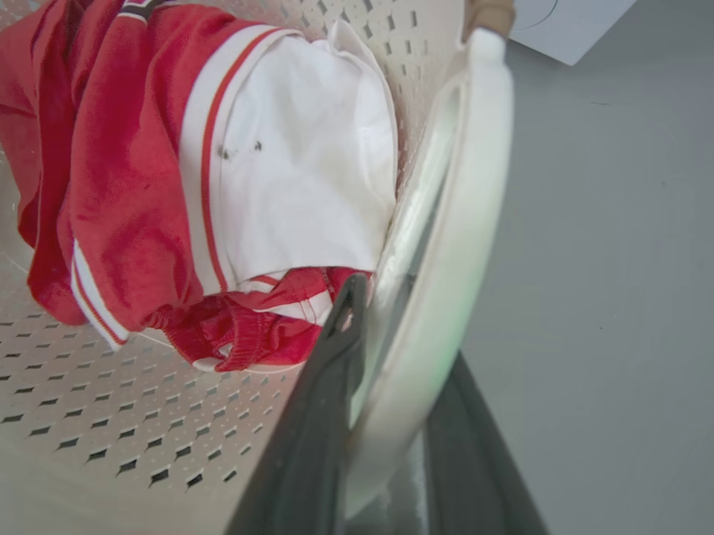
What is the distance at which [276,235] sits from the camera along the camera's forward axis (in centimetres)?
18.4

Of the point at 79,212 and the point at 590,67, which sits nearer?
the point at 79,212

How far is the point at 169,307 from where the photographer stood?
0.185 metres

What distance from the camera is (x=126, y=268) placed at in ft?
0.555

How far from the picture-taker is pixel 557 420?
39.8 centimetres

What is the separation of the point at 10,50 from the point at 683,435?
678mm

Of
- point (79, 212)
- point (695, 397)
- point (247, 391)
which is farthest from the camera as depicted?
point (695, 397)

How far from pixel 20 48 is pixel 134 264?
0.494ft

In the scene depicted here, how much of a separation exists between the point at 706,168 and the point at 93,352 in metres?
0.625

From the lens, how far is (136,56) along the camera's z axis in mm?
175

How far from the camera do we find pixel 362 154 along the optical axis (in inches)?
7.35

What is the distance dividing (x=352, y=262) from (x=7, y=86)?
22.7cm

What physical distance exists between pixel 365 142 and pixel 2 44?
0.217 m

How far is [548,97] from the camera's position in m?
0.419

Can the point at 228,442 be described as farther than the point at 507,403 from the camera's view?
No

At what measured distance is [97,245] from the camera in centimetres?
16.3

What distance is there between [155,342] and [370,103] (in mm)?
197

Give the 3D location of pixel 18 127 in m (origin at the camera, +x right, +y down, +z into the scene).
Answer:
(-0.206, -0.086, 0.224)

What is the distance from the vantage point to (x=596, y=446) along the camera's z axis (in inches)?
15.58

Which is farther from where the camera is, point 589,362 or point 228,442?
point 589,362

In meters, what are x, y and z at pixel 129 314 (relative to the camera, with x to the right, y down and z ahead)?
(-0.103, 0.021, 0.170)

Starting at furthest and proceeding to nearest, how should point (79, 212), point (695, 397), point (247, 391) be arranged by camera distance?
1. point (695, 397)
2. point (247, 391)
3. point (79, 212)

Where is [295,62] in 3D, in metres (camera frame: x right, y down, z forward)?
(-0.031, -0.102, 0.181)
